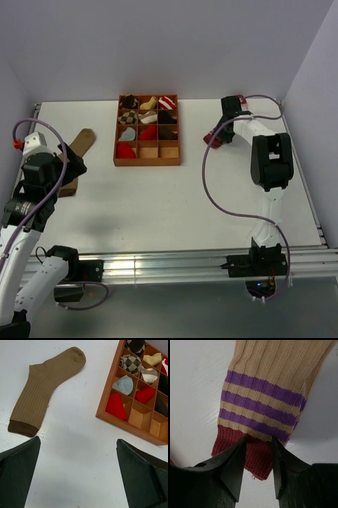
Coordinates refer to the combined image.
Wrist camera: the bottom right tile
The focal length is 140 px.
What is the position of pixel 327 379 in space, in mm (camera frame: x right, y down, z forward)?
(62, -37, 111)

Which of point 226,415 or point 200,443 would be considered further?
point 200,443

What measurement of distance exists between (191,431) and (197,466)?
0.117 m

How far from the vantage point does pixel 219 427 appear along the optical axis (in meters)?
0.152

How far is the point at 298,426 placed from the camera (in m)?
0.134

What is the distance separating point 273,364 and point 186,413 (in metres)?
0.121

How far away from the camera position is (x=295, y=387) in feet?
0.374

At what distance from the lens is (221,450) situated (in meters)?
0.155

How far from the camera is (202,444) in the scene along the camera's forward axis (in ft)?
0.607

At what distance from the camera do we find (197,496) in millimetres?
52

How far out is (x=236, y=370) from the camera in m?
0.124

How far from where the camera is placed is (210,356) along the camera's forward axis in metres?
0.135

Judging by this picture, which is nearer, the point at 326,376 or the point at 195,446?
the point at 326,376

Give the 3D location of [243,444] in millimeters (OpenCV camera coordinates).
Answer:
(-10, 19, 128)

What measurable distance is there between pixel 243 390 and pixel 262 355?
0.035 metres

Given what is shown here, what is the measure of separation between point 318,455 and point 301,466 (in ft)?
0.272

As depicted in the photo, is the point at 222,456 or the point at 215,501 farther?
the point at 222,456
